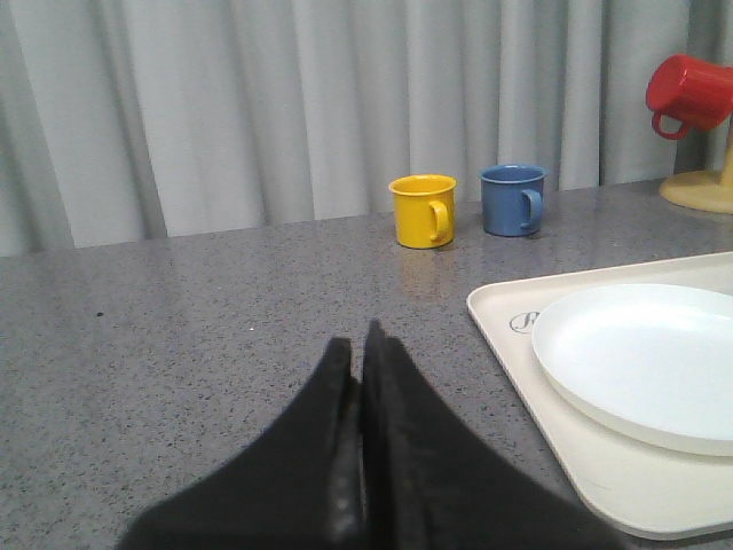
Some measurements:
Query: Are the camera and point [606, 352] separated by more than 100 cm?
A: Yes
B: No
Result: B
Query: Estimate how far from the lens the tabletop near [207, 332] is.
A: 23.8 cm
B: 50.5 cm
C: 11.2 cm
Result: B
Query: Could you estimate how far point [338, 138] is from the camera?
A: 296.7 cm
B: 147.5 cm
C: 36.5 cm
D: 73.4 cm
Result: D
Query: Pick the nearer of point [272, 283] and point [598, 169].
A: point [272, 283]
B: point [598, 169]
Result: A
